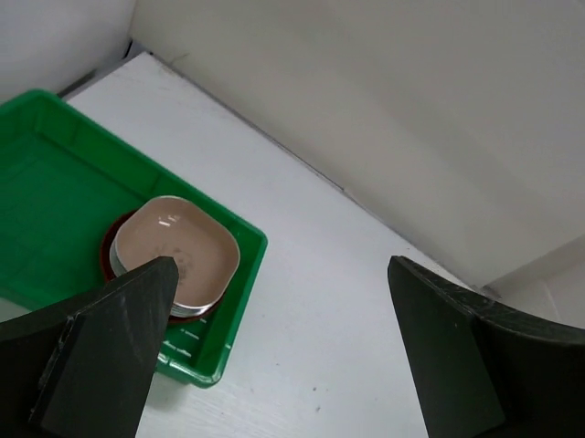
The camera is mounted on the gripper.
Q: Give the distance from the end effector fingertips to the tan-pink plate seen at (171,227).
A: 37.0 centimeters.
